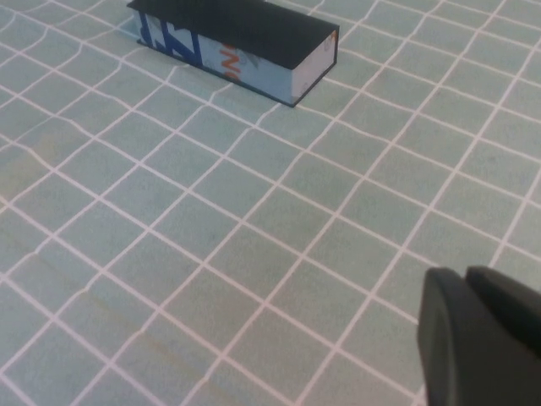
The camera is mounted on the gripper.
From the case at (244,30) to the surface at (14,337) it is 12.0 inches.
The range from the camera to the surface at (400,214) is 14.5 inches.
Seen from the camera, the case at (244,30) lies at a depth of 17.8 inches.
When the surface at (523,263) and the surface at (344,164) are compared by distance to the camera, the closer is the surface at (523,263).
